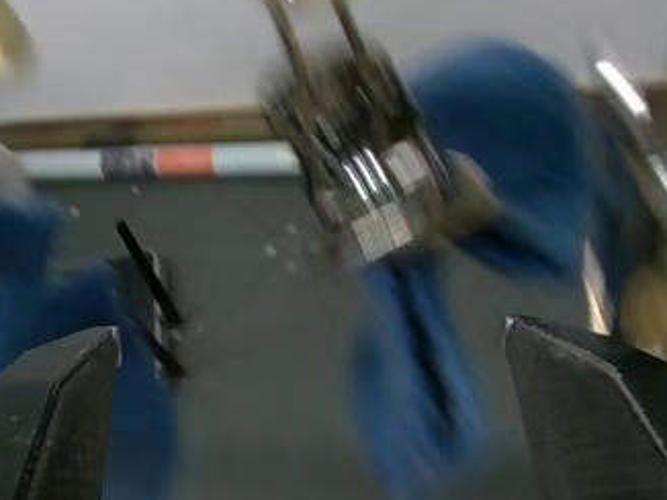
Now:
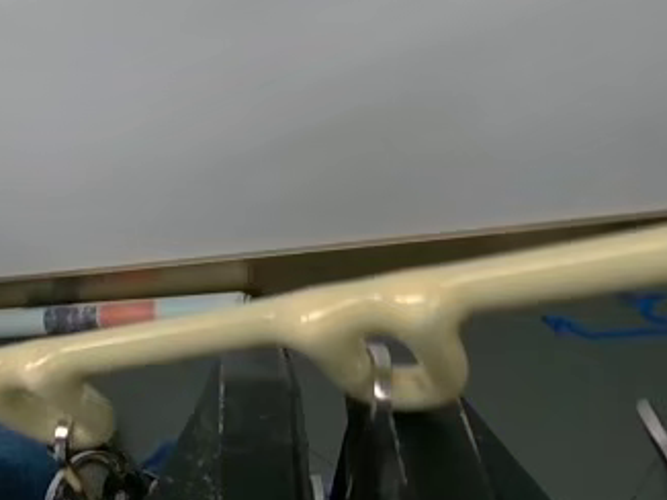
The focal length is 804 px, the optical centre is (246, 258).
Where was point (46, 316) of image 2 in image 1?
[102, 158]
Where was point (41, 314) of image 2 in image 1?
[97, 155]
